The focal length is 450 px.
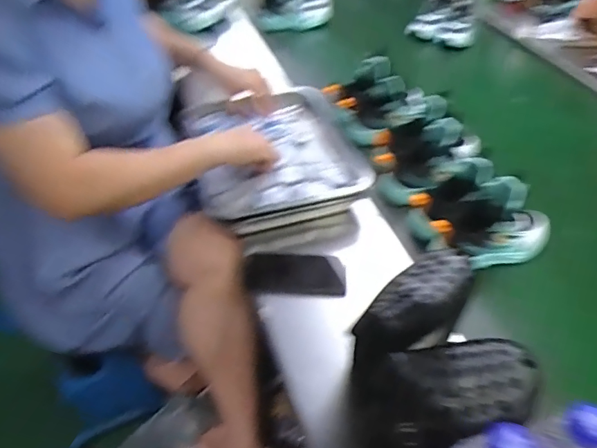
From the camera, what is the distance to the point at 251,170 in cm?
78.4

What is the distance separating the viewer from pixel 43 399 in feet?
3.527

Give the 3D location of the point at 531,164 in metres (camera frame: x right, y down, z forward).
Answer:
(0.503, -0.130, 0.923)

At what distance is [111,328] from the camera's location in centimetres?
81.1

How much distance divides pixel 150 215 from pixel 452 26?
114.3 centimetres

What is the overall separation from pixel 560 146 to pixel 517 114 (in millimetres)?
158

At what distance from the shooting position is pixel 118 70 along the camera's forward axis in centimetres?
74.3

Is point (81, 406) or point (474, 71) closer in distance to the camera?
point (81, 406)

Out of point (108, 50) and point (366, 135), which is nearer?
point (108, 50)

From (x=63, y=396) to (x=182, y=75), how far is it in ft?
2.918

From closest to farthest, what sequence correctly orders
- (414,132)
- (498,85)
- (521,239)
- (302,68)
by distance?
(521,239), (414,132), (498,85), (302,68)

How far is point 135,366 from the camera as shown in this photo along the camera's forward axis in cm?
108.0

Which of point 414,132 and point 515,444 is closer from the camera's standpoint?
point 515,444

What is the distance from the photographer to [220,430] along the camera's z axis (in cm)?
81.5

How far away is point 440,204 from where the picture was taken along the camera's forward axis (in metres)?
0.722

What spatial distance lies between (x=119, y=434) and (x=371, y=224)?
31.87 inches

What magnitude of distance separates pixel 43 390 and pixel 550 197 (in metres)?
1.163

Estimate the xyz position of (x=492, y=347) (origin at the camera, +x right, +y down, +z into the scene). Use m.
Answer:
(0.187, 0.119, 0.403)

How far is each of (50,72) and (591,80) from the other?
4.307 feet

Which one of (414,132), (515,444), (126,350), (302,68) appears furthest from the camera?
(302,68)

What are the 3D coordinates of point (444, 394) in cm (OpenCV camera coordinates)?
(13.0, 15.2, 37.5)

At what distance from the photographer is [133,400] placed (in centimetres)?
112.7

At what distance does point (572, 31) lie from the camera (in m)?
1.492
